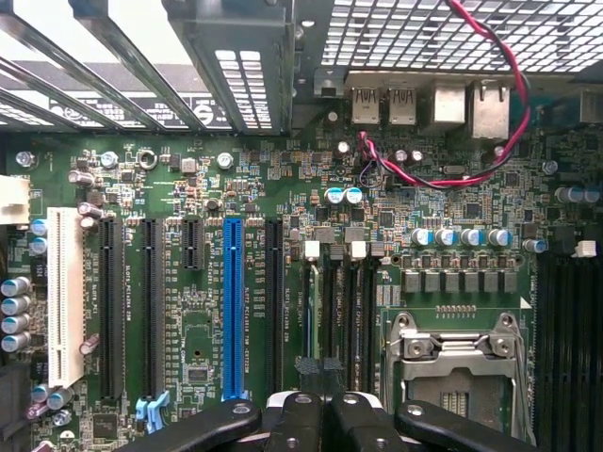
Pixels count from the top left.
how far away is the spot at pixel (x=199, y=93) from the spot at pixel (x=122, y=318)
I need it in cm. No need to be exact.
12 cm
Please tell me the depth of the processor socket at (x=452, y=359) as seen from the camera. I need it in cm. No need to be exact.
19 cm
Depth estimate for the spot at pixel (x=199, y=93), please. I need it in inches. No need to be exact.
5 in
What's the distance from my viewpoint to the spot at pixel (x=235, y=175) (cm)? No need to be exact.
19 cm
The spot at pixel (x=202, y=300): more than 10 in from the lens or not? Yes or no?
No
